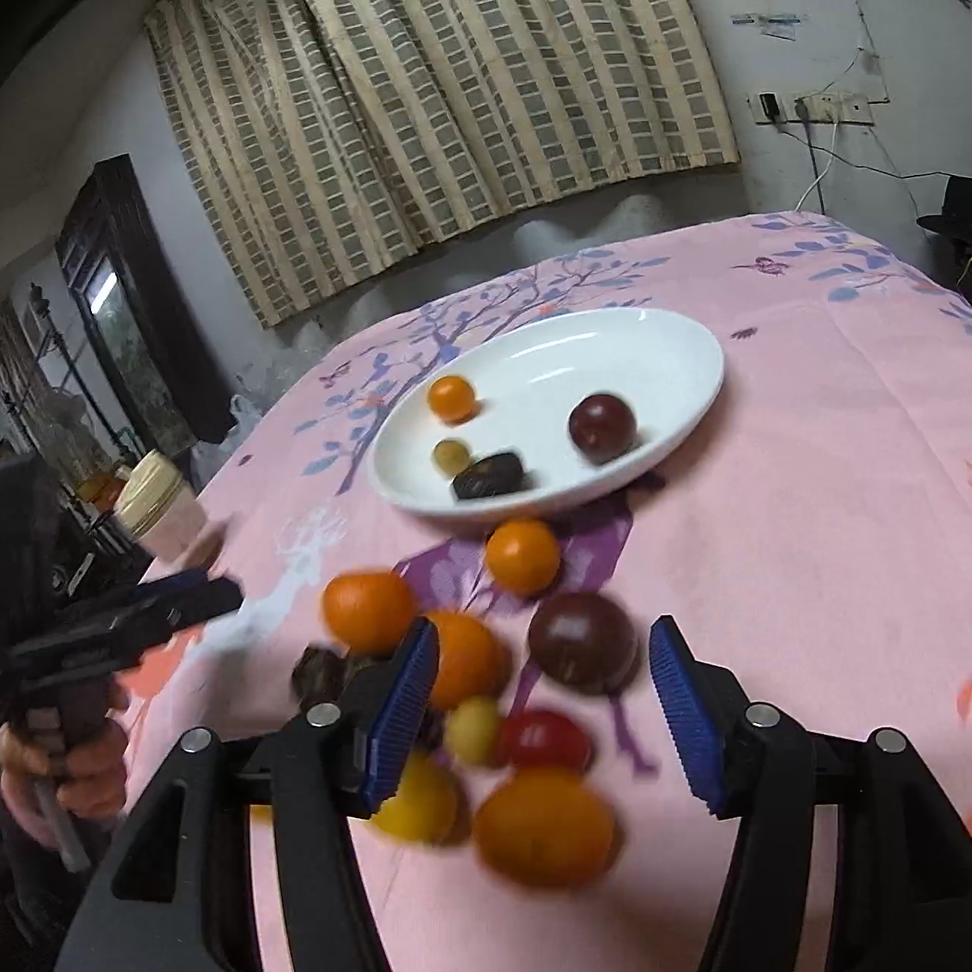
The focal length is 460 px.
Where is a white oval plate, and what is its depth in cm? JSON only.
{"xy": [663, 352], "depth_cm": 32.6}
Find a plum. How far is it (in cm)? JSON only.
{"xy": [582, 640], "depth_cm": 15.5}
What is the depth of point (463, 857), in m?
0.13
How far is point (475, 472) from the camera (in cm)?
25.6
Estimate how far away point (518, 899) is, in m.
0.12
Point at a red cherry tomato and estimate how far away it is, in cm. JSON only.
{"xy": [547, 739], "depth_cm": 13.9}
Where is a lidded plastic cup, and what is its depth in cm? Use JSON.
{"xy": [162, 509], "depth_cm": 32.5}
